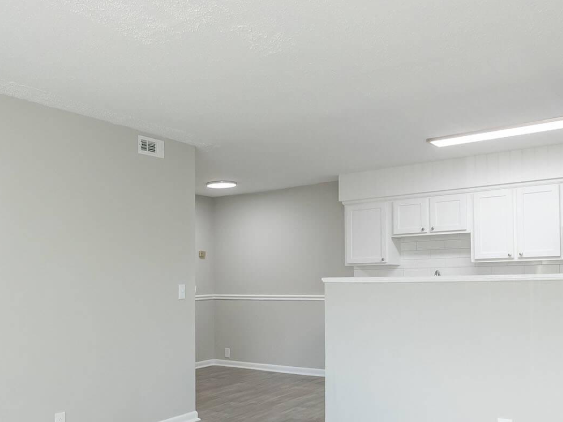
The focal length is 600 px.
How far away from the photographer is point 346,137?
543 centimetres

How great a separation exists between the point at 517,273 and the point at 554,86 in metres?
2.82

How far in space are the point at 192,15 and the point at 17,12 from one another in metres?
0.79

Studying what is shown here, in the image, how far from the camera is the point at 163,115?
14.8 ft

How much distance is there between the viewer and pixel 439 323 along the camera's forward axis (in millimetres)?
4328

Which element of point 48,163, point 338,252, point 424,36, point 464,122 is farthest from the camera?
point 338,252

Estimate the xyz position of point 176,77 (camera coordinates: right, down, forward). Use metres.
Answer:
(-0.65, -0.79, 3.69)

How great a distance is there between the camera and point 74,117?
4302 millimetres

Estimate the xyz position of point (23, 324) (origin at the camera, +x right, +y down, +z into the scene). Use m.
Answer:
(-1.71, 0.75, 3.74)

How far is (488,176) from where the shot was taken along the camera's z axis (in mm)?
6419

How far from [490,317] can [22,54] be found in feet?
10.8

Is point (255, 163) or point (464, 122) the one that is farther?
point (255, 163)

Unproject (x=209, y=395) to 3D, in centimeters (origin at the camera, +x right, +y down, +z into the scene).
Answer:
(-79, 201, 629)

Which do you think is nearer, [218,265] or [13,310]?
[13,310]

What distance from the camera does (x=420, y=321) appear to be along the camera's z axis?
173 inches

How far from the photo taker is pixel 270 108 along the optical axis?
446cm

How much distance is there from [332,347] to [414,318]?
710 mm

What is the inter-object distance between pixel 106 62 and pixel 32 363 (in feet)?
6.60

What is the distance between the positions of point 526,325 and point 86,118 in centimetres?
333

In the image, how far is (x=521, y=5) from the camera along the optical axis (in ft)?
9.94

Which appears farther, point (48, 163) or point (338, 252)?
point (338, 252)

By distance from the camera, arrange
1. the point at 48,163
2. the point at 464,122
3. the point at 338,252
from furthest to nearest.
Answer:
1. the point at 338,252
2. the point at 464,122
3. the point at 48,163

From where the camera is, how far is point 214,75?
12.2 ft
